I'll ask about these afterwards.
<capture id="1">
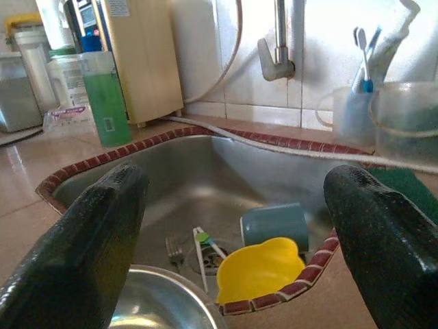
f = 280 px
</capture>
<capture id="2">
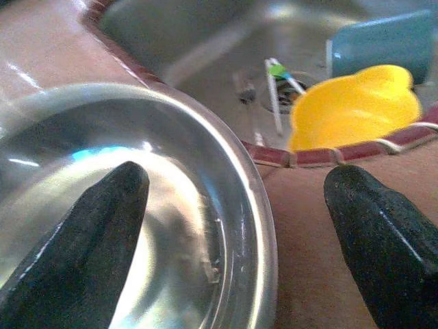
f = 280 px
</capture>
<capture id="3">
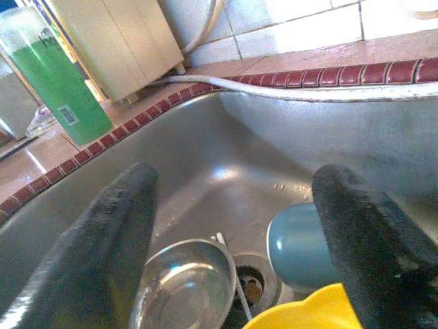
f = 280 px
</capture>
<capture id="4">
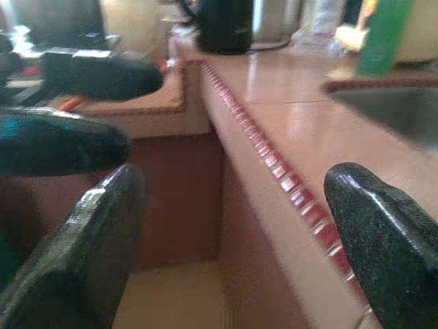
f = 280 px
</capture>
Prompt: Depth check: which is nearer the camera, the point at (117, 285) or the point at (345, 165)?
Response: The point at (117, 285)

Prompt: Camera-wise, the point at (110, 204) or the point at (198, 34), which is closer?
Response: The point at (110, 204)

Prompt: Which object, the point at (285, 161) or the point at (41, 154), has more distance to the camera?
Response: The point at (285, 161)

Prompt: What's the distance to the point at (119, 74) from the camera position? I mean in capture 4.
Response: 17.4 cm

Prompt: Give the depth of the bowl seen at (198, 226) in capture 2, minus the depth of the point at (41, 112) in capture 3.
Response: -44.3 cm

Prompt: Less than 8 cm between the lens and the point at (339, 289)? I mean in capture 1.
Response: Nope

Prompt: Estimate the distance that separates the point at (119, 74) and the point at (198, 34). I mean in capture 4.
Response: 56.0 cm

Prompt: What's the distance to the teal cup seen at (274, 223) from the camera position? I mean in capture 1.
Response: 41.1 cm

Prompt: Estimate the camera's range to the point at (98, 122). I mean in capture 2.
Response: 13.8 cm

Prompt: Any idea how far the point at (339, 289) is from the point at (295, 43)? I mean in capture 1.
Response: 42.9 cm

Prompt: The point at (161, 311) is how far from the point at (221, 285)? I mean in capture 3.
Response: 7.4 cm

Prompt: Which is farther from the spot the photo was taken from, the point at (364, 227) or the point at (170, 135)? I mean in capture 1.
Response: The point at (170, 135)

